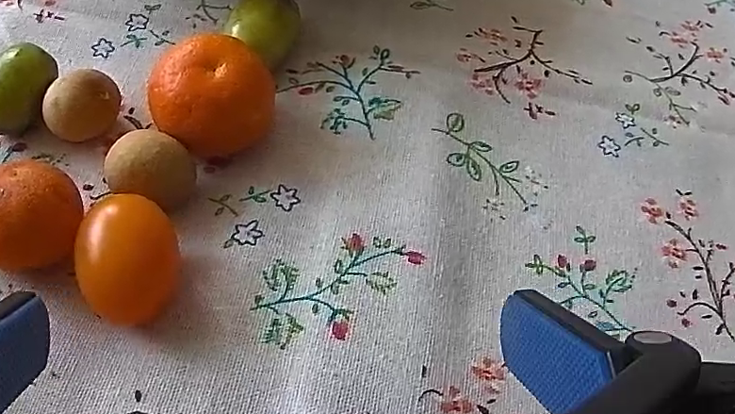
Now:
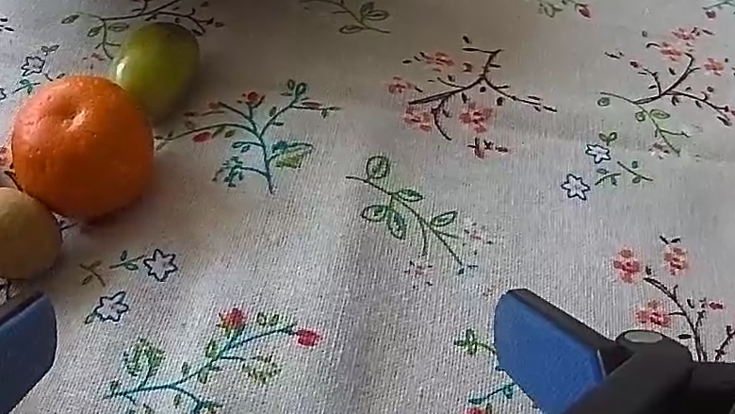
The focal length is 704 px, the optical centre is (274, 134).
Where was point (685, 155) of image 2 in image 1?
[693, 126]
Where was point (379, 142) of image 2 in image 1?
[454, 102]
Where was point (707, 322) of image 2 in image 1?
[714, 258]
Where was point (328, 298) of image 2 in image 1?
[428, 226]
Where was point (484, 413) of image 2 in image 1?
hidden
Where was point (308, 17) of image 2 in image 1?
out of view
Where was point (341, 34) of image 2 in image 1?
[412, 9]
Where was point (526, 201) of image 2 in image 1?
[572, 155]
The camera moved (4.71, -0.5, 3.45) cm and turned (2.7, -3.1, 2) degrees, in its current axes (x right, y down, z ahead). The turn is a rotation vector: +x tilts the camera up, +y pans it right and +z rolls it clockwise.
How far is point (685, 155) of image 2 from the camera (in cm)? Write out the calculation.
In image 1: (693, 126)
Lens distortion: too large to triangulate
Estimated depth ~ 20.9 cm
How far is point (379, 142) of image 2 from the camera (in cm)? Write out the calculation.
In image 1: (454, 102)
Lens distortion: small
Without the rotation = (454, 102) rotated by (-2.7, 3.1, -2) degrees = (494, 128)
Shift in x = 494 - 379 = 115 px
Pixels from centre = 494 - 274 = 220 px
Depth = (focal length * move right - pixels from centre * move ahead) / shift = (704 * 4.71 - 220 * 3.45) / 115 = (3315.84 - 759) / 115 = 2556.84 / 115 = 22.2 cm
